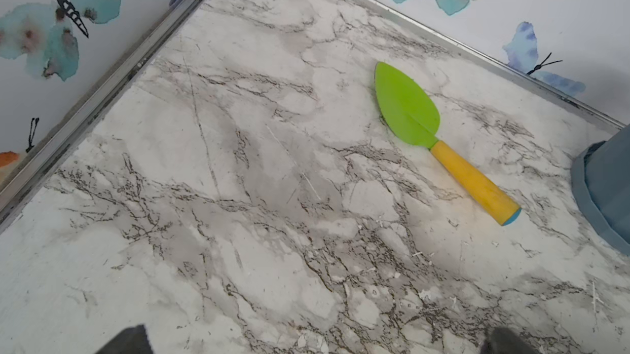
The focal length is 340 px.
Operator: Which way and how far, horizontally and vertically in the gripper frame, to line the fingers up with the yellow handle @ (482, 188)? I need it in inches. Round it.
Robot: right 7 inches and down 4 inches
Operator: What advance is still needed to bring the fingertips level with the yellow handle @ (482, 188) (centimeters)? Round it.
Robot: 23 centimeters
